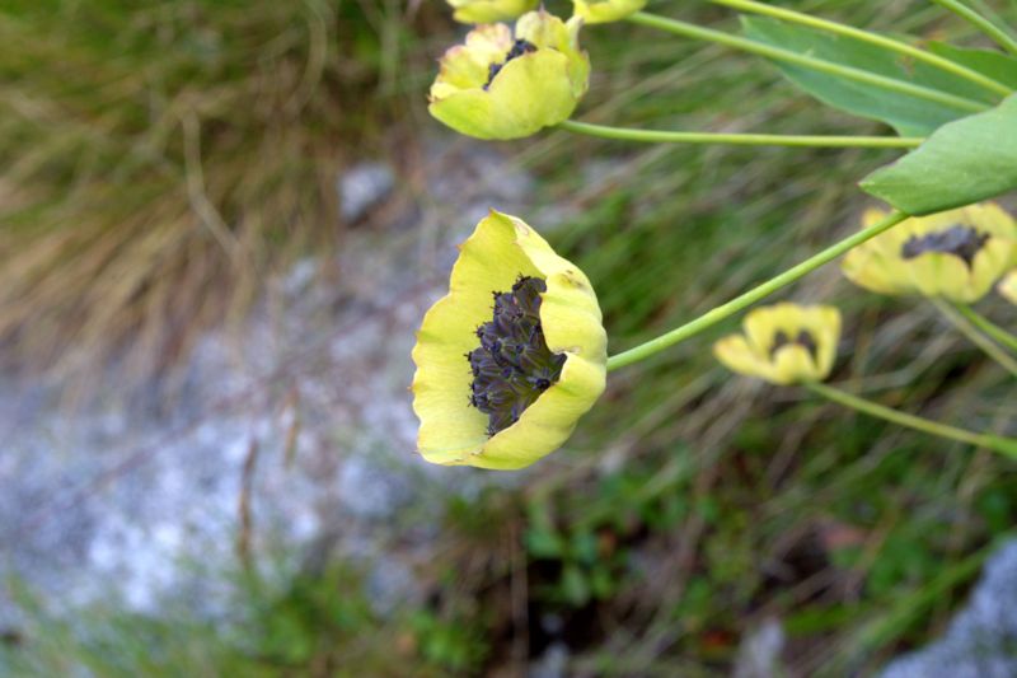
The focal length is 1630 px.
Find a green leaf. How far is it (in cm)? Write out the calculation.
Pixel: (866, 93)
Edges: (741, 22), (990, 103)
Size in the image = √((990 - 741)² + (103 - 22)²) = 262 px
Physical size ≈ 1.8 cm
Distance from the camera = focal length · physical size / size in the image = 1630 · 1.8 / 262 = 11.2 cm
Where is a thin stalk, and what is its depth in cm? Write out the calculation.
Pixel: (739, 138)
Edges: (558, 125), (919, 143)
Size in the image = √((919 - 558)² + (143 - 125)²) = 361 px
Physical size ≈ 2.3 cm
Distance from the camera = focal length · physical size / size in the image = 1630 · 2.3 / 361 = 10.4 cm
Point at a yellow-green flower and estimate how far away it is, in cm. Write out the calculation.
Pixel: (506, 351)
Edges: (481, 466), (534, 232)
Size in the image = √((534 - 481)² + (466 - 232)²) = 240 px
Physical size ≈ 1.5 cm
Distance from the camera = focal length · physical size / size in the image = 1630 · 1.5 / 240 = 10.2 cm
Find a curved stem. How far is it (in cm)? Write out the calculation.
Pixel: (806, 60)
Edges: (631, 14), (987, 108)
Size in the image = √((987 - 631)² + (108 - 14)²) = 368 px
Physical size ≈ 2.4 cm
Distance from the camera = focal length · physical size / size in the image = 1630 · 2.4 / 368 = 10.6 cm
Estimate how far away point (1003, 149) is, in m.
0.088
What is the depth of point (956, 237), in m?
0.122
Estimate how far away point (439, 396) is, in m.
0.104
